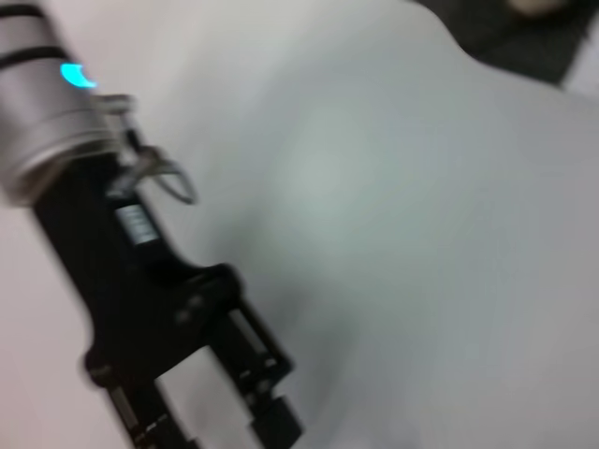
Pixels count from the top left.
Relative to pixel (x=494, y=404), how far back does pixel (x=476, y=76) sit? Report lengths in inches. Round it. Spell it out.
Two inches.
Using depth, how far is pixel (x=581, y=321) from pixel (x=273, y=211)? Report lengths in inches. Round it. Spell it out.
Six inches.
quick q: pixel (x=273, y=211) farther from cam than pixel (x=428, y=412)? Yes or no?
Yes.
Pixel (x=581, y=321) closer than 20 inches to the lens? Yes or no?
Yes.
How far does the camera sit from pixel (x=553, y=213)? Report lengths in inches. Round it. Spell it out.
Ten inches.
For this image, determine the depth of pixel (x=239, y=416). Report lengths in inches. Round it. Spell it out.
Twelve inches.
